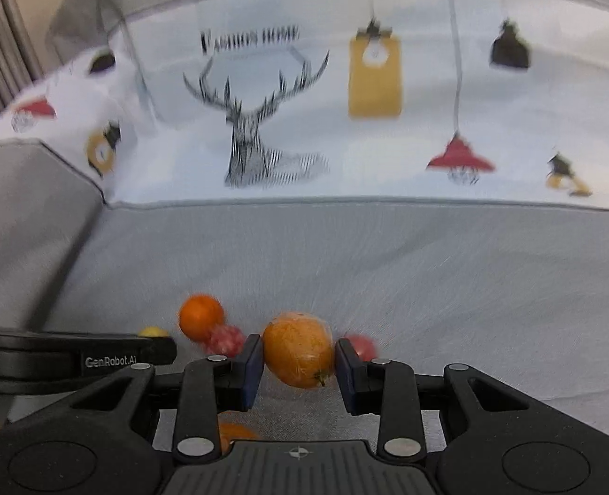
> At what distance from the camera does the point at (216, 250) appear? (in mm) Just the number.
332
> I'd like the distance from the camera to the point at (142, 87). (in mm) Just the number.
438
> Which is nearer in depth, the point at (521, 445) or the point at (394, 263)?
point at (521, 445)
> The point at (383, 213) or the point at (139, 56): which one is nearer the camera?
point at (383, 213)
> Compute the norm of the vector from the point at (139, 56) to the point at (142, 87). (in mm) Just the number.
49
